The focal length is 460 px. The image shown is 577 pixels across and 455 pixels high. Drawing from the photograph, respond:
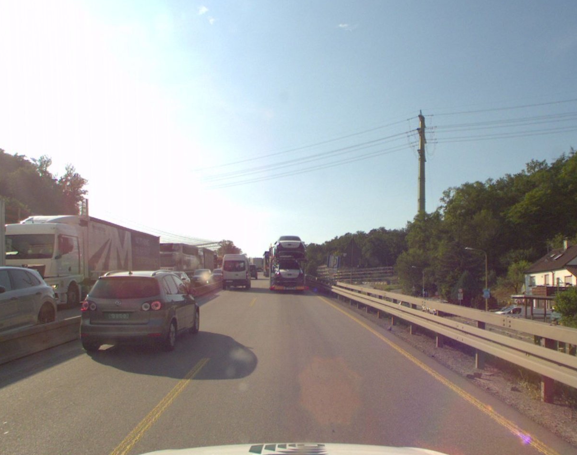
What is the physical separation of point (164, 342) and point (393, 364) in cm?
409

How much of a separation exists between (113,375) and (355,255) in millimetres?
18023

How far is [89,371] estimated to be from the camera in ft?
23.2

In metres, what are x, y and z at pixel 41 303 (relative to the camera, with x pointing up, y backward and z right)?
(-1.79, -10.82, -5.91)

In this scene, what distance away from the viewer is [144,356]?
822cm

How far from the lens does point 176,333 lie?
30.4ft

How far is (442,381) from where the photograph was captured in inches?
242

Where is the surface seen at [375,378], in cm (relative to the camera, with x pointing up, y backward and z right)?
(-216, -654, 124)

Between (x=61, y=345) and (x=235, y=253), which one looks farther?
(x=235, y=253)

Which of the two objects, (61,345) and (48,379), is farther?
(61,345)

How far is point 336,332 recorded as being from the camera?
1132cm

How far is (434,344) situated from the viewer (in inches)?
379

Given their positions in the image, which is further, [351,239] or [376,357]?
[351,239]

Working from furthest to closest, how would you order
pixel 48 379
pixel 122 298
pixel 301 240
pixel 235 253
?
1. pixel 235 253
2. pixel 301 240
3. pixel 122 298
4. pixel 48 379

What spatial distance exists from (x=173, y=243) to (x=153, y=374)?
3435 centimetres

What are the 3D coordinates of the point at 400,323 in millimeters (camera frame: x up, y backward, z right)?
(-2894, -13900, 3369)

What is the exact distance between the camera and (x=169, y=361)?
783 centimetres

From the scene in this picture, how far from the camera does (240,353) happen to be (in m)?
8.57

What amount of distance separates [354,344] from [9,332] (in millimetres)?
6491

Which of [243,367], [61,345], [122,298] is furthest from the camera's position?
[61,345]

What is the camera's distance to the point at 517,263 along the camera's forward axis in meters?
78.4

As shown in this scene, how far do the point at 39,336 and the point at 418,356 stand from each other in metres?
7.22

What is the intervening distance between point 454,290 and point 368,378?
57169 millimetres
